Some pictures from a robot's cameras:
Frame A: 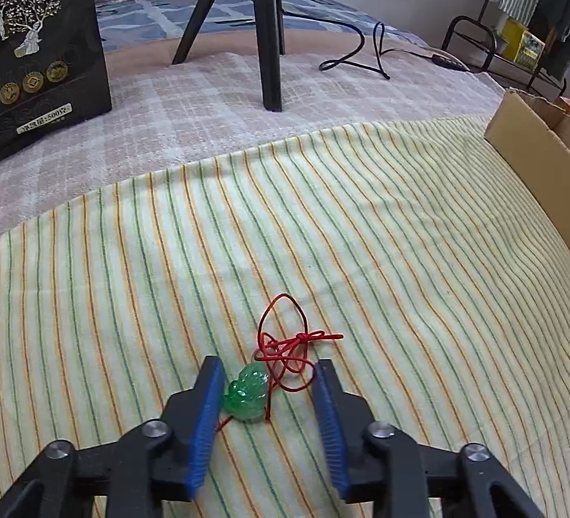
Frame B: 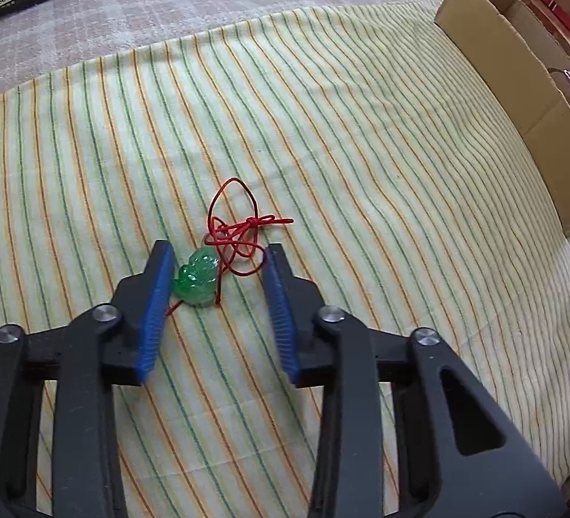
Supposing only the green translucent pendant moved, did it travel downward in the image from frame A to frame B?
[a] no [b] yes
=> a
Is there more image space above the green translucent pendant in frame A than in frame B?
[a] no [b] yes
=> b
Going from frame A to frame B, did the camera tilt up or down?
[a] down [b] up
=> a
